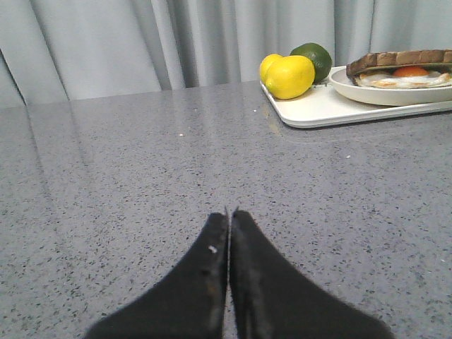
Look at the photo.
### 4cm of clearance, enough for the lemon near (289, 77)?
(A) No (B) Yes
(A) No

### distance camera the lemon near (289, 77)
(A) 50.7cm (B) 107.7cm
(A) 50.7cm

